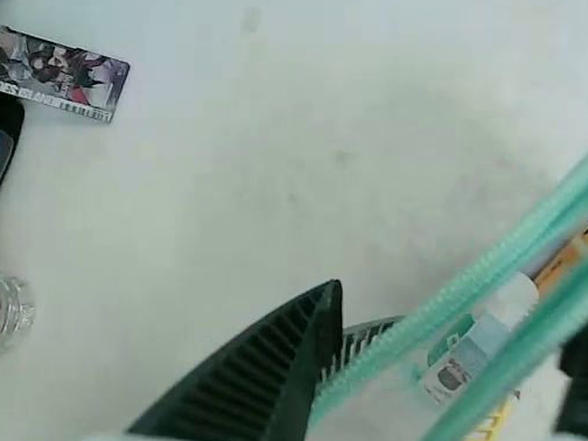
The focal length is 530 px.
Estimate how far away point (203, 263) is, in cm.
36.1
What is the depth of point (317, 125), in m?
0.368
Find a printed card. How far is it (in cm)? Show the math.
Pixel: (62, 74)
Edge pixels: (46, 104), (64, 46)
Apparent size = sqrt((64 - 46)^2 + (104 - 46)^2) = 61 px
True size ≈ 3.9 cm
Distance from the camera = focal length * true size / apparent size = 530 * 3.9 / 61 = 33.9 cm
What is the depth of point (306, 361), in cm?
11.3
